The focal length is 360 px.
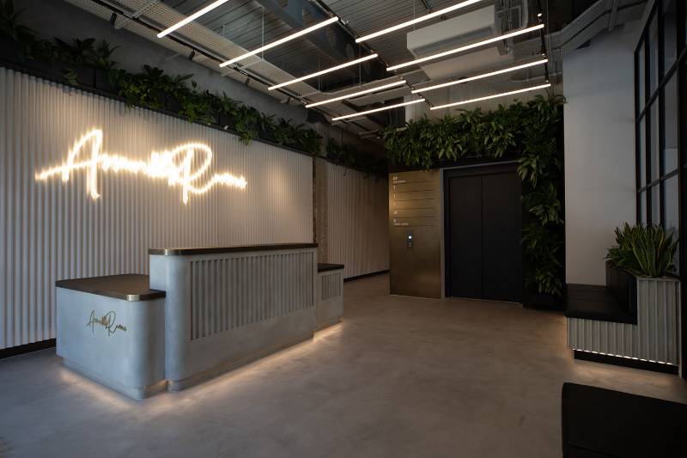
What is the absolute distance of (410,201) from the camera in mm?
7371

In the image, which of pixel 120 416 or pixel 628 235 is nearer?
pixel 120 416

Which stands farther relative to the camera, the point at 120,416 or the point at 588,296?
the point at 588,296

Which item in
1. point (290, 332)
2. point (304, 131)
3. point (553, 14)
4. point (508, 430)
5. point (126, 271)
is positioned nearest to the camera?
point (508, 430)

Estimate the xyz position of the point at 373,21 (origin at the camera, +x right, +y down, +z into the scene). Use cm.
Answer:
(46, -322, 550)

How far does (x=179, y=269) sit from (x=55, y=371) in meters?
1.83

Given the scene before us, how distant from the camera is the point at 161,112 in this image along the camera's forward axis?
5.50 meters

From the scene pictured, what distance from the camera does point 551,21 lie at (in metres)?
6.33

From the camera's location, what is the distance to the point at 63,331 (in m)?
3.53

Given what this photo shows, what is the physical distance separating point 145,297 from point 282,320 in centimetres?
159

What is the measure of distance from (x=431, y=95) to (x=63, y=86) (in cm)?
660

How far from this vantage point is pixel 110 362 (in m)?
3.04

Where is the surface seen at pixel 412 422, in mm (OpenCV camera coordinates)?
(489, 1367, 2516)

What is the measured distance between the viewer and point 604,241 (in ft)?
18.2

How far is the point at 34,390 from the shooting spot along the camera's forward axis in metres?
3.06

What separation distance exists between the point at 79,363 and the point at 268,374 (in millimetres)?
1793

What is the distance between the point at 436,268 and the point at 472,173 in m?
2.01

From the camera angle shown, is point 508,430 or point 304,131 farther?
point 304,131

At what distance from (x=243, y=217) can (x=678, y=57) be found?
21.0 ft

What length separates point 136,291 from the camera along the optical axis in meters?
3.00

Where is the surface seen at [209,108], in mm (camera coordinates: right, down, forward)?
(-2308, -2078, 6145)

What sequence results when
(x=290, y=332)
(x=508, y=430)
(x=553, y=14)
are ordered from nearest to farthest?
(x=508, y=430) < (x=290, y=332) < (x=553, y=14)

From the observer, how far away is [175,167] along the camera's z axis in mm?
5707
